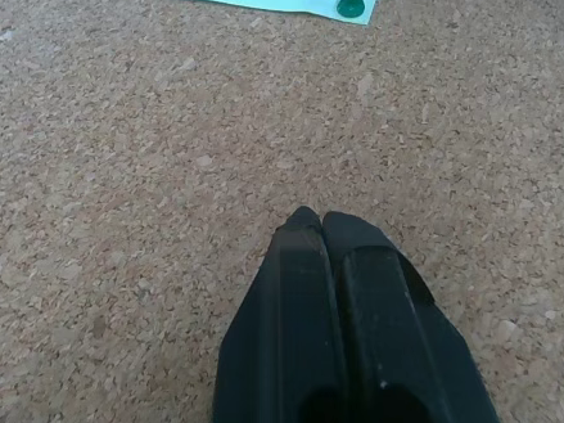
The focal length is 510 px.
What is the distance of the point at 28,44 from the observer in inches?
5.88

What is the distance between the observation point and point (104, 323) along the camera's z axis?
0.10m

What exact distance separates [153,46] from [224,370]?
4.19 inches

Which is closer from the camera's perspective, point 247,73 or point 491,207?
point 491,207

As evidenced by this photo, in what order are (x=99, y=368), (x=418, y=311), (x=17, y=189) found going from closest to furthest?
(x=418, y=311) < (x=99, y=368) < (x=17, y=189)

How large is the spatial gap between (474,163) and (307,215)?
4.1cm

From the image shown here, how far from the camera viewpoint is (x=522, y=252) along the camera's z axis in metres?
0.10

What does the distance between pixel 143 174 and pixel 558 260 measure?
9.2 cm

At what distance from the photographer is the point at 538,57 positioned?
0.436 feet

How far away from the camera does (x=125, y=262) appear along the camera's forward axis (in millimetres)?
106

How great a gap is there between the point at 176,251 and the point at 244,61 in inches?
2.39

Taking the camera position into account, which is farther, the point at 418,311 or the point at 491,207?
the point at 491,207

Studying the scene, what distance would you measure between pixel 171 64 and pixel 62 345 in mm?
80

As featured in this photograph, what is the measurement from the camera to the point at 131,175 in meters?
0.12

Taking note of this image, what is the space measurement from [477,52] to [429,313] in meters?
0.09

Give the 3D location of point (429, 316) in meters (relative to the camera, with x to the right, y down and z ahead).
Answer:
(0.021, 0.015, 0.073)

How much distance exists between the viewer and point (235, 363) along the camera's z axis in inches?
2.68

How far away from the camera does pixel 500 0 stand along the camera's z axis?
14.7 centimetres

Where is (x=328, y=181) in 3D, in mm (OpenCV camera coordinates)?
(10, -7, 115)

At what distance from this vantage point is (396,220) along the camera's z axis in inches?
4.25

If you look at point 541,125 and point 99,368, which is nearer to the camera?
point 99,368

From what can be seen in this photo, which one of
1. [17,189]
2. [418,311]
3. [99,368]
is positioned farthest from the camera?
[17,189]

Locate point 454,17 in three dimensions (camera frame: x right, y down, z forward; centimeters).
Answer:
(5.0, -5.6, 14.4)
